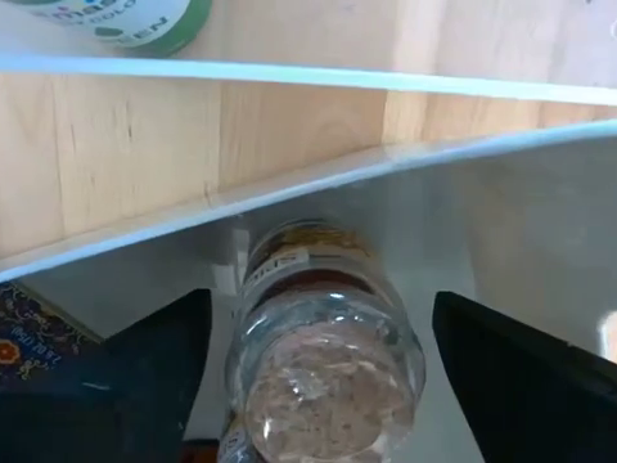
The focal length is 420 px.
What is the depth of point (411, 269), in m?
0.125
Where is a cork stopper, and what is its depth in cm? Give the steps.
Location: (332, 403)
Endpoints: (250, 392), (413, 392)
Size in the image = 413 - 250 = 163 px
Actual size: about 2.9 cm
Depth = focal length * actual size / size in the image = 420 * 2.9 / 163 = 7.5 cm
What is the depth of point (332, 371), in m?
0.072
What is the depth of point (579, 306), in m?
0.131
